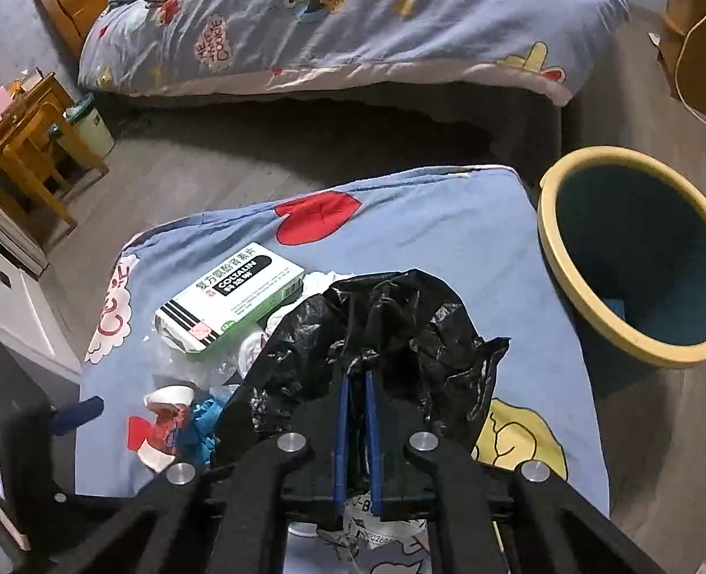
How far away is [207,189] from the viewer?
845 millimetres

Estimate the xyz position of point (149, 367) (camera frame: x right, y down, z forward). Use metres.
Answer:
(-0.214, 0.084, 0.320)

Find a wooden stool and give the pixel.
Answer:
(28, 143)

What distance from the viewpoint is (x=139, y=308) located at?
1.189 feet

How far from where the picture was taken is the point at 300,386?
134 mm

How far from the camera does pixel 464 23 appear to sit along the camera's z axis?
0.34 metres

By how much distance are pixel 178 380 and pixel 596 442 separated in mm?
353

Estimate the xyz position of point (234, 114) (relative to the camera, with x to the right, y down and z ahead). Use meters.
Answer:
(-0.395, -0.577, 1.032)

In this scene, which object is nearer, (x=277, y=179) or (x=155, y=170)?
(x=277, y=179)

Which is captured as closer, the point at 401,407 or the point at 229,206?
the point at 401,407

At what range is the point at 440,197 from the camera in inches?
13.74

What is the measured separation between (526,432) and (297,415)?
0.21m

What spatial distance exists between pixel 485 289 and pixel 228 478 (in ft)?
0.88

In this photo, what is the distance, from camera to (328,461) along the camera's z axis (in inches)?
2.88

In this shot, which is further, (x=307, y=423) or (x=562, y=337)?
(x=562, y=337)

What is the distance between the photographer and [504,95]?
0.44 m

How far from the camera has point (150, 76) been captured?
89.4cm

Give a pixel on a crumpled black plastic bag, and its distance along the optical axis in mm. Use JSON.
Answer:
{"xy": [378, 332], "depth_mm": 121}

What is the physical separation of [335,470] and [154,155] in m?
1.30
